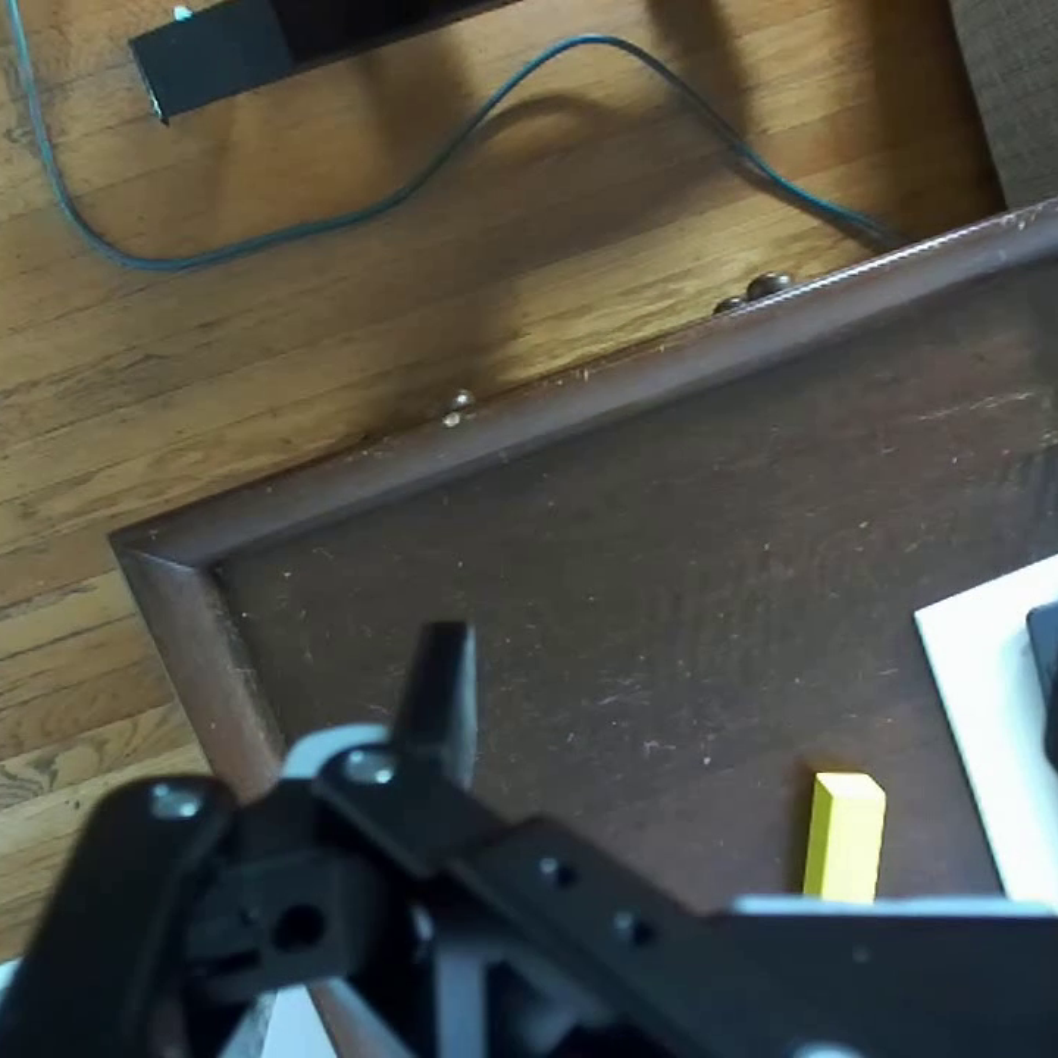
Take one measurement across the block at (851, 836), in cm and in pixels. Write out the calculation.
True size ≈ 3.6 cm
Edge pixels: (808, 832), (884, 840)
Size in pixels = √((884 - 808)² + (840 - 832)²) = 76 px
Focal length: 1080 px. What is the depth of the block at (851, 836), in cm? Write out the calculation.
Distance from the camera = focal length · true size / size in pixels = 1080 · 3.6 / 76 = 51.2 cm
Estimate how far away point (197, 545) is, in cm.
47.9
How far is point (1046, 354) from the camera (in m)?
0.520
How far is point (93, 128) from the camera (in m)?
1.076
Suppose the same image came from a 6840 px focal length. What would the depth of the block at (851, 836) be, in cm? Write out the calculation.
Distance from the camera = focal length · true size / size in pixels = 6840 · 3.6 / 76 = 324.0 cm
